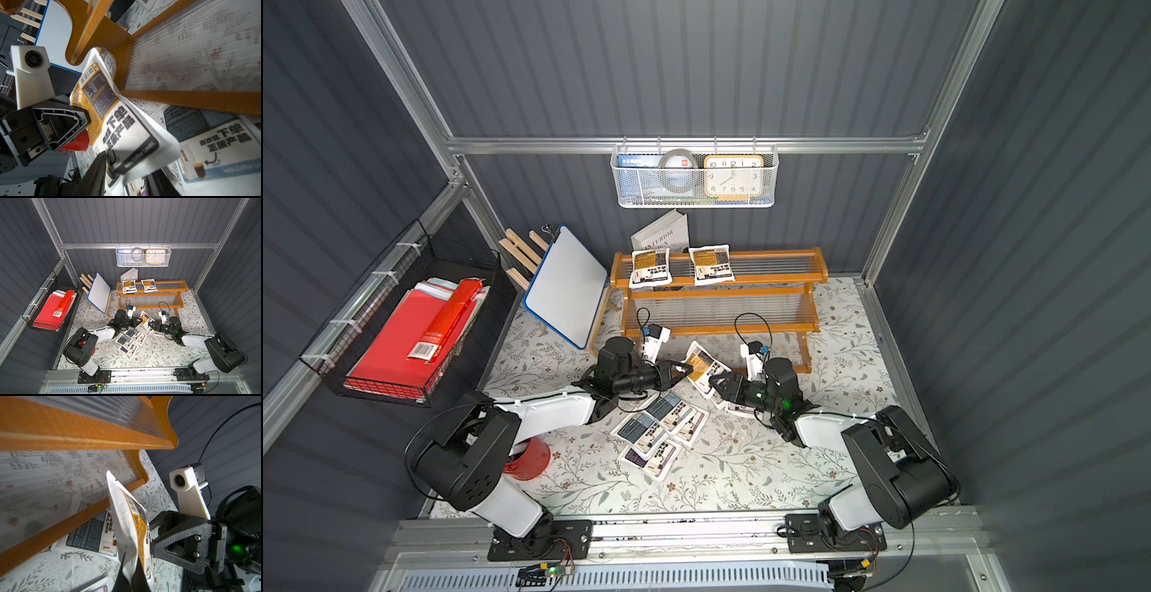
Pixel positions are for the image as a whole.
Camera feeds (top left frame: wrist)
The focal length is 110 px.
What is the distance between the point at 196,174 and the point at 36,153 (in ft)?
0.668

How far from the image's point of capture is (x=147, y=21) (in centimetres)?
32.9

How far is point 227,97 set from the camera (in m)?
0.118

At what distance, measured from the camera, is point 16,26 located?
501 mm

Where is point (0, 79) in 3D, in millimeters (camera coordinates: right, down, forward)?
(-613, -81, 487)

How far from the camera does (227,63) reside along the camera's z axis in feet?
0.470

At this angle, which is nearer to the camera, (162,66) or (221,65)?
(221,65)

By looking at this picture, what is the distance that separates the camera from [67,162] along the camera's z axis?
0.671 meters

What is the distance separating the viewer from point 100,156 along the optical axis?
76 mm

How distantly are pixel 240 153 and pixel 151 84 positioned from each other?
166mm

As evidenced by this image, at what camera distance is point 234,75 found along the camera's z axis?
5.31 inches

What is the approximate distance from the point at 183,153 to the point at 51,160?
30.09 inches

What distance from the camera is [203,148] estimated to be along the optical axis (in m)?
0.137

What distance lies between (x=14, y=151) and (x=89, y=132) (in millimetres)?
91

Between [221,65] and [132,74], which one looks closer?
[221,65]

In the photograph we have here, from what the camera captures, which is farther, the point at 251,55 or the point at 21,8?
the point at 21,8

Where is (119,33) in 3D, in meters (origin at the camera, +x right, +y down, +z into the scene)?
(-0.032, -0.171, 0.307)
